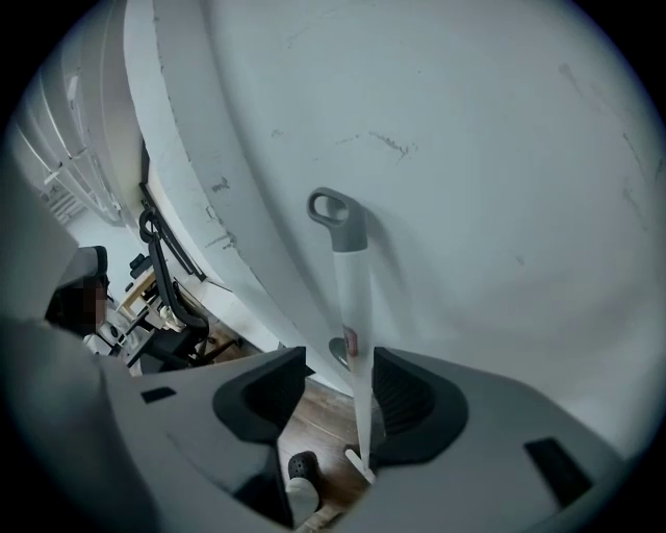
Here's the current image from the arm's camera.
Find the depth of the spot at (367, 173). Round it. About 0.07 meters.
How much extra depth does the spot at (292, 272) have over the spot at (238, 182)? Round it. About 0.06 meters.
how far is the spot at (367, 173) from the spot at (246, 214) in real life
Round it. About 0.10 meters.
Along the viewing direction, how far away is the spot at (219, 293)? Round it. About 1.63 meters.
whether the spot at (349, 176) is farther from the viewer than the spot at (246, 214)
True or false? False.
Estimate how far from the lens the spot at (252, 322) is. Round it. About 1.16 meters.
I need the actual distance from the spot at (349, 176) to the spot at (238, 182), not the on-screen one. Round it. About 0.08 meters.
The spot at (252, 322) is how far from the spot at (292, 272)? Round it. About 1.25 meters.
